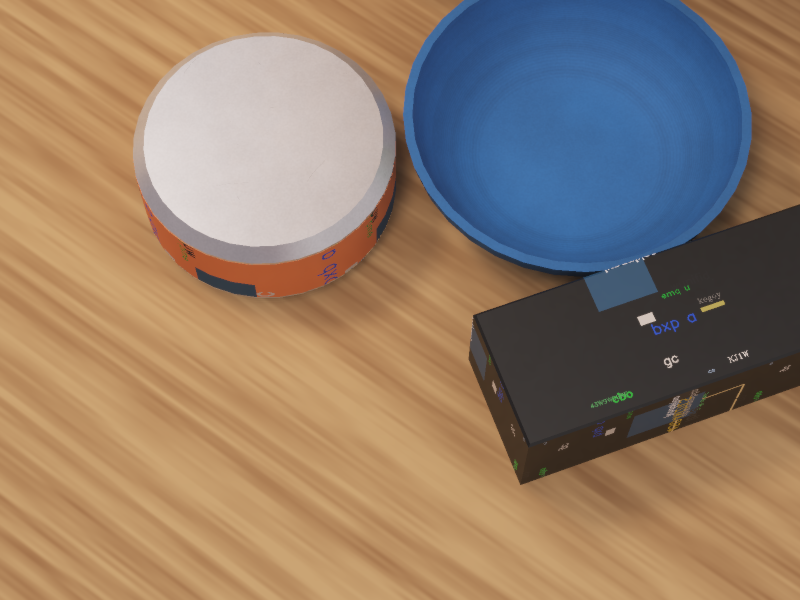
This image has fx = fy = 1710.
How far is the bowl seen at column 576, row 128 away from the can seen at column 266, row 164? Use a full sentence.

Measured in 3D, the distance from the bowl seen at column 576, row 128 to the can seen at column 266, row 164 is 0.112 meters.

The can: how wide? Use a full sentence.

For the can, the width is 0.084 meters.

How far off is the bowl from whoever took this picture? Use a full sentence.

From where the picture was taken, the bowl is about 0.586 meters away.

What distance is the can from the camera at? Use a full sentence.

The can lies at roughly 0.545 meters from the camera.

